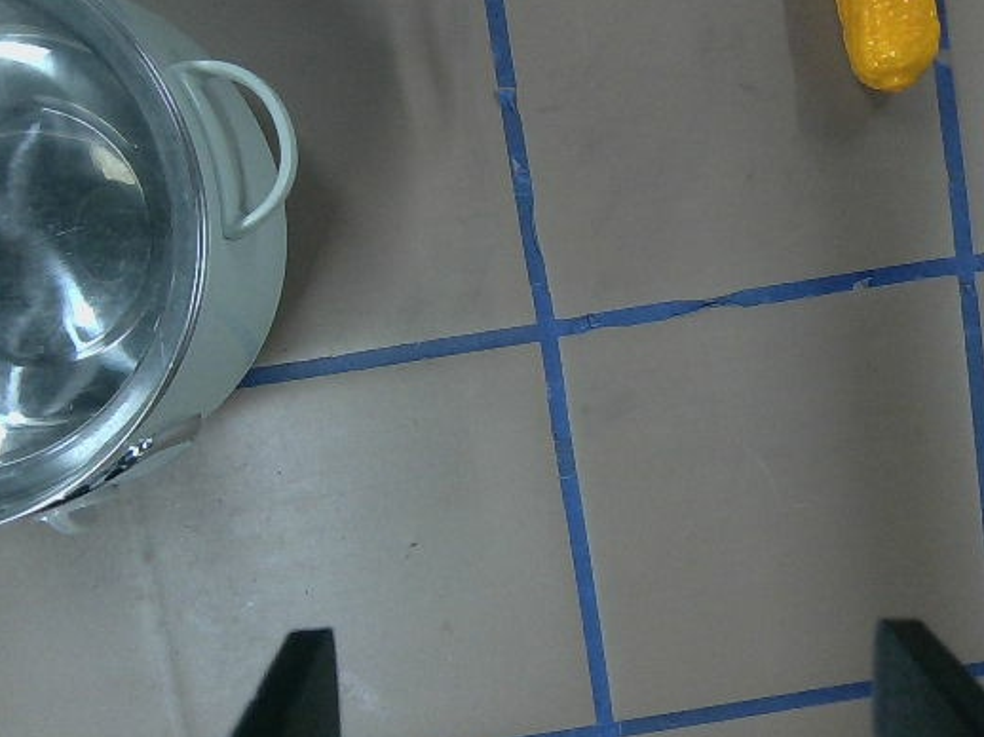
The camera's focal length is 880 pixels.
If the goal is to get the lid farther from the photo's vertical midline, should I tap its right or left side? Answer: right
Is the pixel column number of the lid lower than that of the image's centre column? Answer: yes
